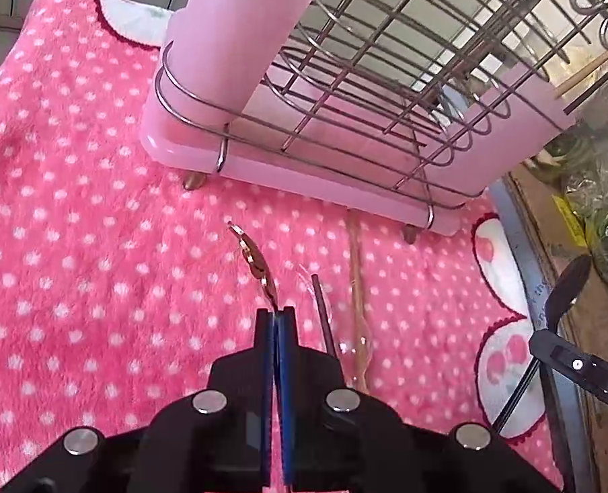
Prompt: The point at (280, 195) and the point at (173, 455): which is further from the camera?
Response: The point at (280, 195).

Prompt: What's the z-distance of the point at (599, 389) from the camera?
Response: 174 mm.

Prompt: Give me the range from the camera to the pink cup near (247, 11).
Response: 172 mm.

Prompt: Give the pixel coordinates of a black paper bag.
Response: Not visible.

